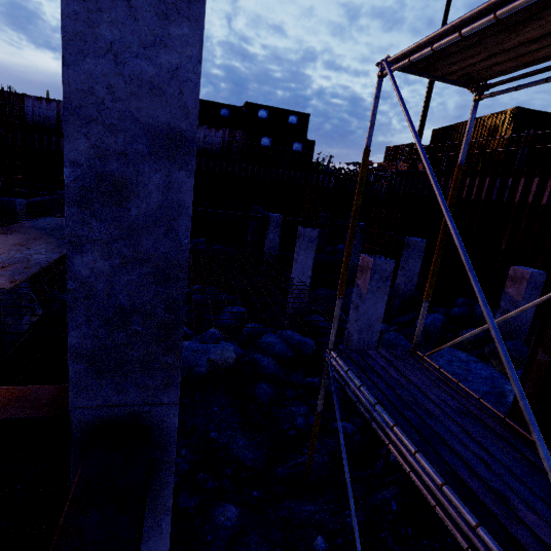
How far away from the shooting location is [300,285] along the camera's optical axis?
483 inches

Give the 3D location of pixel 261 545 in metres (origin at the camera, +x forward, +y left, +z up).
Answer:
(4.64, 0.19, -3.72)

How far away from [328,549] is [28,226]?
799 centimetres

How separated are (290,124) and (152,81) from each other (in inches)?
1241

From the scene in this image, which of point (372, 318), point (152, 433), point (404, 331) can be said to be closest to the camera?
point (152, 433)

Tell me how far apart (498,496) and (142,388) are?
3.11m

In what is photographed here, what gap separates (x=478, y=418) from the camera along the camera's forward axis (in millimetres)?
3949

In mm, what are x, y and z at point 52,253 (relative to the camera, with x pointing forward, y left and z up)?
(5250, 3593, 359)

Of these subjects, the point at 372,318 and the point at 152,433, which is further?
the point at 372,318

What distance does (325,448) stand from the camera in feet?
21.8

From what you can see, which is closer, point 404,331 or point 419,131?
point 404,331

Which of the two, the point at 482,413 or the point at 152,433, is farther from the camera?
the point at 482,413

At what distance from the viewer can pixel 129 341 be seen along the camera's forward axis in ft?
6.11

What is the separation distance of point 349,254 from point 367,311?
13.4 ft

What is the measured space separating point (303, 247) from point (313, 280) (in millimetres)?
10343

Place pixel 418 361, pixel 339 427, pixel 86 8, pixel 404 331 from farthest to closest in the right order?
pixel 404 331, pixel 418 361, pixel 339 427, pixel 86 8

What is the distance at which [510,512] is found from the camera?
2740 millimetres

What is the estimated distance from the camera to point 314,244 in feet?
42.1

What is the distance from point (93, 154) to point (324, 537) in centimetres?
539

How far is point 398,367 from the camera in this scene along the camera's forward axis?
16.0 feet

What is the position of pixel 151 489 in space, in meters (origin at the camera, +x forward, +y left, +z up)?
(2.18, 0.81, -1.40)

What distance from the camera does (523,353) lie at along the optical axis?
8773mm

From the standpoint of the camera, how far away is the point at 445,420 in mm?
3788
